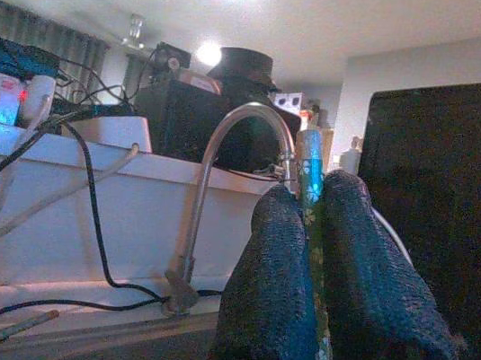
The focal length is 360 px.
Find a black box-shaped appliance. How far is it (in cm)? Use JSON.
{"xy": [460, 222], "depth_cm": 51.0}
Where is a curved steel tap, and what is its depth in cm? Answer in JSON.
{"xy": [206, 170], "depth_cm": 51.9}
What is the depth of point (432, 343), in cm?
5.5
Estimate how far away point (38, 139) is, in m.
0.404
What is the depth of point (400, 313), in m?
0.057
